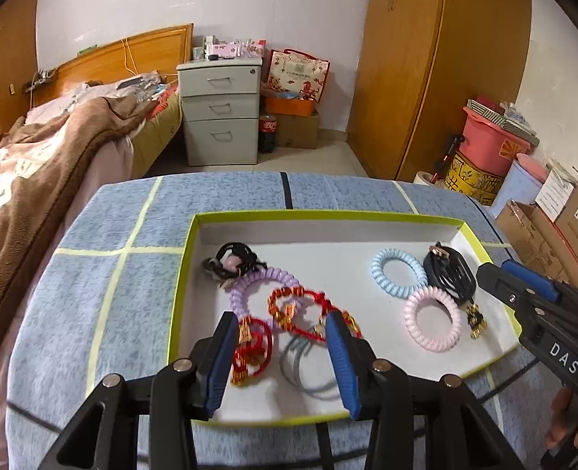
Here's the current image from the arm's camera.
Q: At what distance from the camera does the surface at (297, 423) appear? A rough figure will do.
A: That's 9 centimeters.
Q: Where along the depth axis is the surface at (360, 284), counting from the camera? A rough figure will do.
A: Its depth is about 19 centimeters.
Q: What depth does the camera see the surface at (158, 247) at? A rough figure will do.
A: Close to 20 centimeters.
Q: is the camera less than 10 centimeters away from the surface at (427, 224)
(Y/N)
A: N.
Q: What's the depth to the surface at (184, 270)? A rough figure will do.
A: 15 centimeters from the camera.
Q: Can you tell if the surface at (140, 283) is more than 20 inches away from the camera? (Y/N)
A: N.
